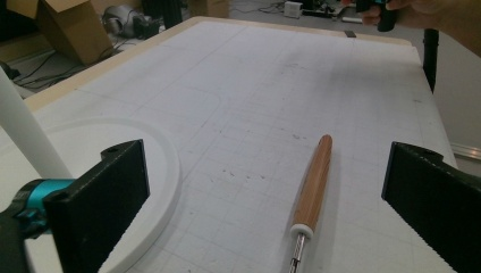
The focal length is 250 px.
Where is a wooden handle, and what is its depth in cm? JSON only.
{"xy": [306, 214], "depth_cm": 18.1}
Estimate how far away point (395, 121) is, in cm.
31.0
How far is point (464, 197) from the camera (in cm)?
6.0
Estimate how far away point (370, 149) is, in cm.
26.9
